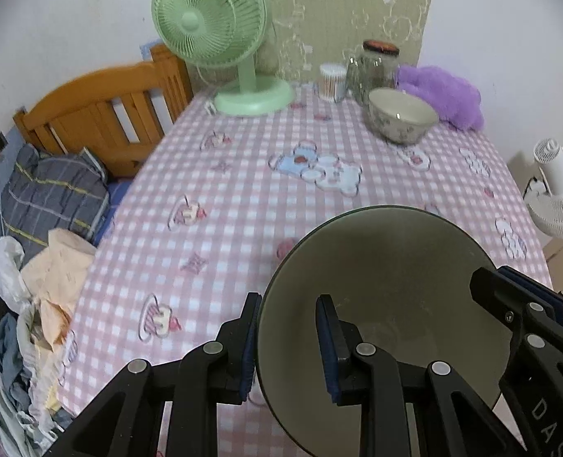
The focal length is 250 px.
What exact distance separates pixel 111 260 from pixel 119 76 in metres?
0.562

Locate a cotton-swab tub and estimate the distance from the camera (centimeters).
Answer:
(332, 81), 43.1 centimeters

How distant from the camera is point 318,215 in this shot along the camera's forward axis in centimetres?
31.0

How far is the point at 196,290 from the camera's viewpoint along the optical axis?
0.855ft

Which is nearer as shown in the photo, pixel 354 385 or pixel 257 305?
pixel 354 385

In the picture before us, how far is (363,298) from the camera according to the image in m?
0.131

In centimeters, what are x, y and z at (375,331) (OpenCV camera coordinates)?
(5.6, 6.2, 13.6)

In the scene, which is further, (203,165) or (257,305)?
(203,165)

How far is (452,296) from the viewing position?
11.4cm

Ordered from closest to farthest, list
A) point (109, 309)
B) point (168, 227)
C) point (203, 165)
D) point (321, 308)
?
point (321, 308) < point (109, 309) < point (168, 227) < point (203, 165)

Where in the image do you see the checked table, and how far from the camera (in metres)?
[244, 203], 0.326 metres

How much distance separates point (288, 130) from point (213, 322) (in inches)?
12.99

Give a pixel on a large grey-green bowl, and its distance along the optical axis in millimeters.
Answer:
(401,276), 128 millimeters

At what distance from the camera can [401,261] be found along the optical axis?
4.95 inches

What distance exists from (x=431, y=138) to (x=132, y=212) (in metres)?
0.537

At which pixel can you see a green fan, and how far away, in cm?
(219,30), 27.5 cm

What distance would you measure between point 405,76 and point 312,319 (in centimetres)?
55.1

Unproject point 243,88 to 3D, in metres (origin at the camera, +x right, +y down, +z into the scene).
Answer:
(-0.078, -0.287, 0.459)

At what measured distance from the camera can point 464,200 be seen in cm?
32.0

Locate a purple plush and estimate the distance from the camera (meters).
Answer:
[445,96], 0.395 meters

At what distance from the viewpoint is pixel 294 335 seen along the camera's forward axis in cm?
10.8

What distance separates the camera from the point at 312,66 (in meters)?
0.500

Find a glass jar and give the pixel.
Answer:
(375, 67)
